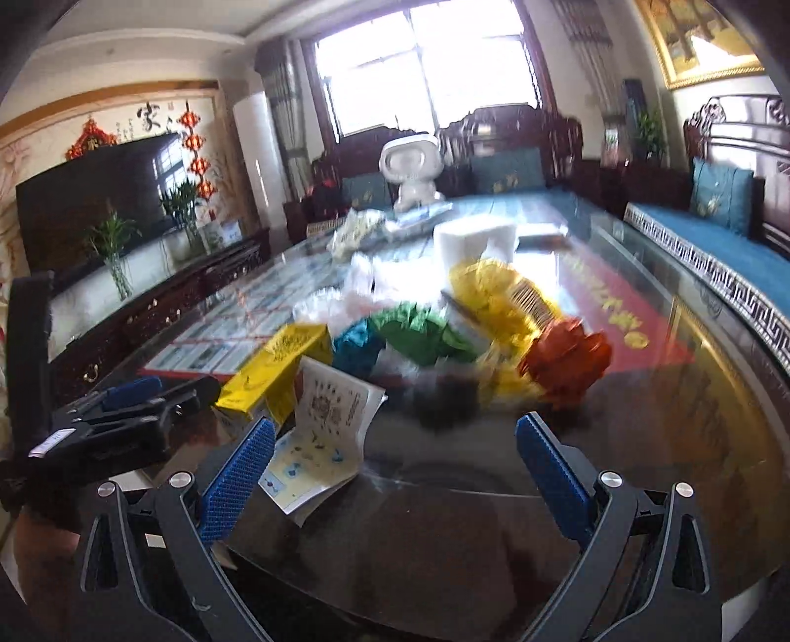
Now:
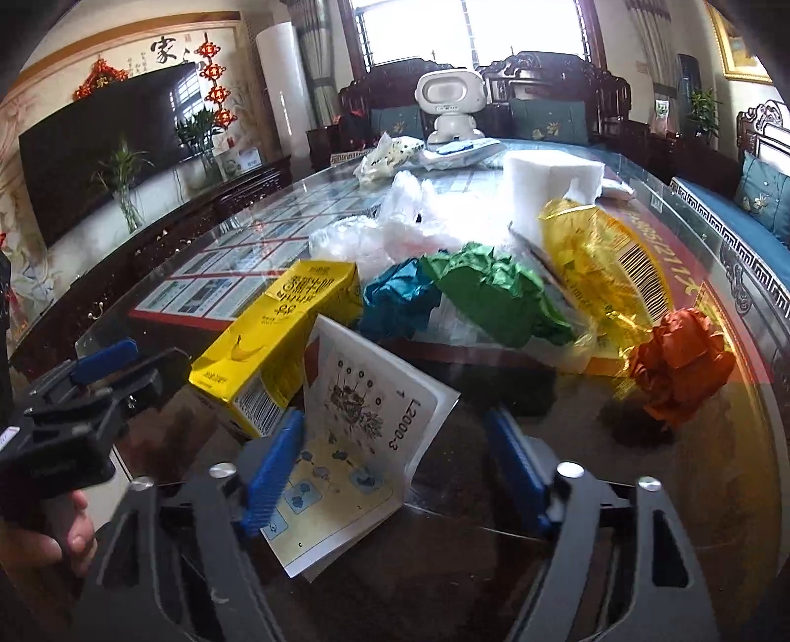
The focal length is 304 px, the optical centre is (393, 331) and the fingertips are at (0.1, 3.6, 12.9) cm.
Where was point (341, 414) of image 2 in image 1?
[318, 414]
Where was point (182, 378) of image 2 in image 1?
[212, 400]
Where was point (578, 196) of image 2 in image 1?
[495, 252]
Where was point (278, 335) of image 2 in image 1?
[276, 373]
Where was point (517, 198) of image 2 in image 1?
[444, 262]
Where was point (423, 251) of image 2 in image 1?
[372, 312]
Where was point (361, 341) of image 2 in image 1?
[328, 368]
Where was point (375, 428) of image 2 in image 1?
[337, 416]
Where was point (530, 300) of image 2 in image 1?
[434, 335]
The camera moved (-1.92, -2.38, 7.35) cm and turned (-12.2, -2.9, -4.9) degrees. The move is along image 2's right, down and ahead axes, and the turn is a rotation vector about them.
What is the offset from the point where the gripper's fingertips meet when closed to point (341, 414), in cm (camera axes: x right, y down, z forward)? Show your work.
Match in image 1: (318, 414)
Lens distortion: small
With the camera's turn undone = (318, 414) rotated by (12.2, 2.9, 4.9) degrees = (332, 341)
Disparity in y = 341 - 414 = -73 px
Pixels from centre = 341 - 331 = 10 px
Depth = (focal length * move down - pixels from centre * move ahead) / disparity = (304 * (-2.38) - 10 * 7.35) / (-73) = (-723.52 - 73.5) / (-73) = -797.02 / (-73) = 10.9 cm
Right of the camera = (x - centre x) * depth / focal length = (341 - 393) * 10.9 / 304 = -1.9 cm
Down from the camera = (y - centre y) * depth / focal length = (414 - 331) * 10.9 / 304 = 3.0 cm
From the fingertips = (right, down, depth) - fingertips = (-1.9, 3.0, 10.9) - (0.1, 3.6, 12.9) = (-2.0, -0.6, -2.0) cm
Between the fingers? maybe
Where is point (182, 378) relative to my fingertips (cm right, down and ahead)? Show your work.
Match in image 1: (212, 400)
Lens distortion: large, but it has little effect on this depth
With the camera's turn undone = (212, 400) rotated by (12.2, 2.9, 4.9) degrees = (233, 319)
Disparity in y = 319 - 378 = -59 px
Pixels from centre = 319 - 331 = -12 px
Depth = (focal length * move down - pixels from centre * move ahead) / disparity = (304 * (-2.38) - (-12) * 7.35) / (-59) = (-723.52 - (-88.2)) / (-59) = -635.32 / (-59) = 10.8 cm
Right of the camera: about -9.1 cm
Down from the camera: about 2.0 cm
From the fingertips = (right, down, depth) - fingertips = (-9.1, 2.0, 10.8) - (0.1, 3.6, 12.9) = (-9.2, -1.6, -2.1) cm
Between the fingers? no
